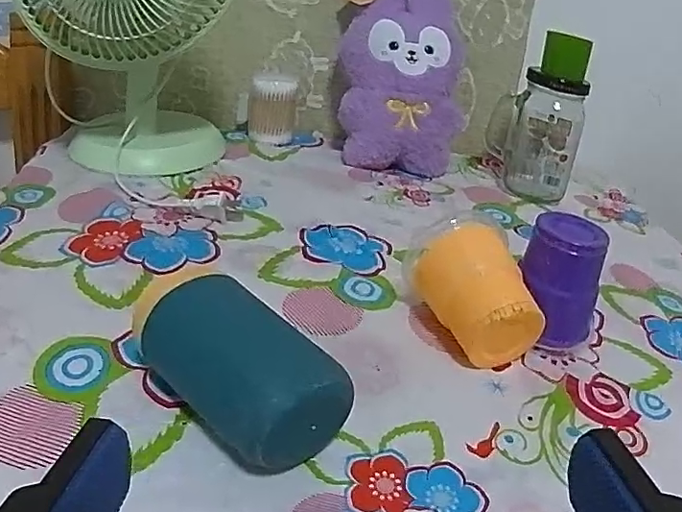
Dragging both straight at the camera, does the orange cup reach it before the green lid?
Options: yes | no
yes
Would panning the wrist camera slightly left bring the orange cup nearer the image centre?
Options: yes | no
no
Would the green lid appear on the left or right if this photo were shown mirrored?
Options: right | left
left
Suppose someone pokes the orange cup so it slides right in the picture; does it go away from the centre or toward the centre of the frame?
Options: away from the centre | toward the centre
away from the centre
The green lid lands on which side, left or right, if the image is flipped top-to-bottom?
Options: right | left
right
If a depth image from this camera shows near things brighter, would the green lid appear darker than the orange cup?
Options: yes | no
yes
